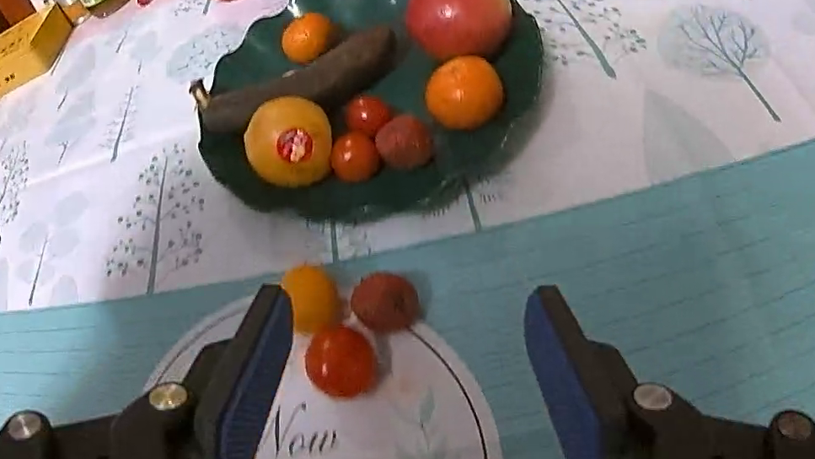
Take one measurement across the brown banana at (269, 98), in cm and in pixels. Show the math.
True size ≈ 14.6 cm
Edges: (201, 125), (397, 51)
Apparent size = sqrt((397 - 201)^2 + (125 - 51)^2) = 210 px
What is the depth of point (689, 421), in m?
0.067
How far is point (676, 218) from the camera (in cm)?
25.1
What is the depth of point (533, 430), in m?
0.204
